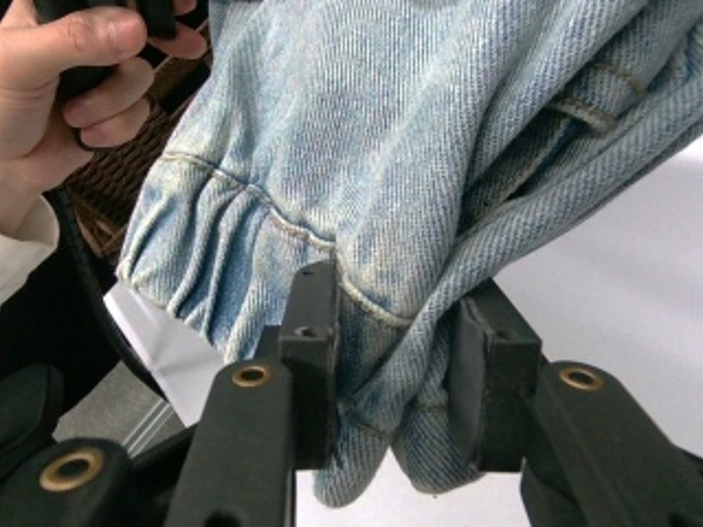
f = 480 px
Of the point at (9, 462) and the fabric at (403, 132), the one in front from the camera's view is the fabric at (403, 132).
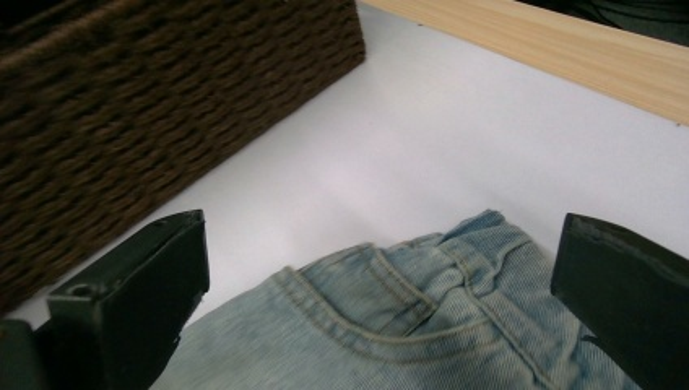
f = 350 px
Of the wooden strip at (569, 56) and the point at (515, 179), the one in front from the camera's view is the point at (515, 179).
